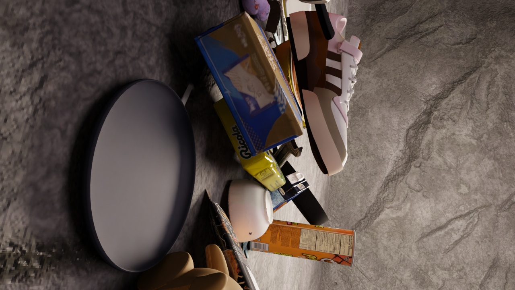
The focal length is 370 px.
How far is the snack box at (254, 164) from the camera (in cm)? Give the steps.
Edges: (214, 104), (284, 184)
Physical size: about 18.0 cm
Apparent size = sqrt((284 - 214)^2 + (184 - 104)^2) = 106 px
Distance = focal length * physical size / apparent size = 370 * 18.0 / 106 = 62.8 cm
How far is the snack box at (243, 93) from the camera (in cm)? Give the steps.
Edges: (223, 22), (282, 143)
Physical size: about 18.7 cm
Apparent size = sqrt((282 - 223)^2 + (143 - 22)^2) = 135 px
Distance = focal length * physical size / apparent size = 370 * 18.7 / 135 = 51.3 cm
